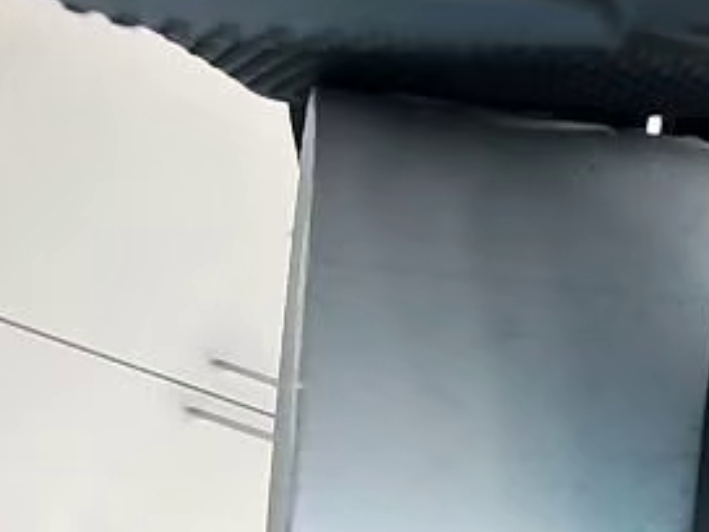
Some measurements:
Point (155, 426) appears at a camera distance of 0.922 metres.
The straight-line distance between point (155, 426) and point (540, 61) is 0.903 metres.
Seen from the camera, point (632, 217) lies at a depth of 0.079 metres.
